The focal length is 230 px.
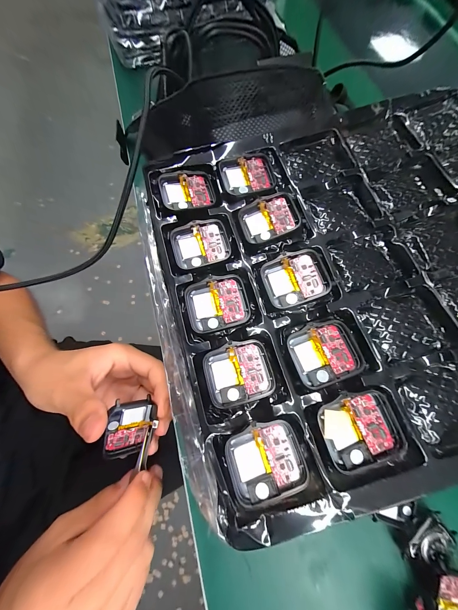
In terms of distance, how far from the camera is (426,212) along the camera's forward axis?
0.18 metres

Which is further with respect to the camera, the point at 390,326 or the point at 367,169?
the point at 367,169

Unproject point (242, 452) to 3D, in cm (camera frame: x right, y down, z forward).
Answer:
(0.8, 8.8, 13.5)

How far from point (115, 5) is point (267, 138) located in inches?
15.53

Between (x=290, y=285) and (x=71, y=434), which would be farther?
(x=71, y=434)

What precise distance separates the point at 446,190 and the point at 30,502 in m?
0.53

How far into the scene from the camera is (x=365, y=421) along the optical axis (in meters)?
0.13

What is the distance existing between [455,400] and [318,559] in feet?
0.61

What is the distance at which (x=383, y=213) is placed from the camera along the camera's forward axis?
177 millimetres

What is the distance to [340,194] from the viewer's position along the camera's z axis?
192 millimetres

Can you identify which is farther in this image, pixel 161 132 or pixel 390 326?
pixel 161 132

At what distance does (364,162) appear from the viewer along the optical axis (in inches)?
7.54

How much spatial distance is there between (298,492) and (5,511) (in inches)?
13.59

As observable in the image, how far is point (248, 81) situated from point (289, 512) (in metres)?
0.38

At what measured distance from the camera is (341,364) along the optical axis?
5.72 inches

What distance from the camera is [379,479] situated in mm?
121

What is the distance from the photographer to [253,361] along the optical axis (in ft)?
0.49

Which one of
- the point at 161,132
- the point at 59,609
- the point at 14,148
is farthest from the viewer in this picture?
the point at 14,148

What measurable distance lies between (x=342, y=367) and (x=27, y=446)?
0.38m

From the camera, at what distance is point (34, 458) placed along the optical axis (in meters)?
0.29

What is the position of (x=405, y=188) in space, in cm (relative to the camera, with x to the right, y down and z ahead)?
(14.2, -9.3, 18.2)

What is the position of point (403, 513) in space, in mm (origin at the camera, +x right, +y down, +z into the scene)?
(154, 183, 199)

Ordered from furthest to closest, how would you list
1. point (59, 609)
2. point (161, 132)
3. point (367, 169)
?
1. point (161, 132)
2. point (367, 169)
3. point (59, 609)
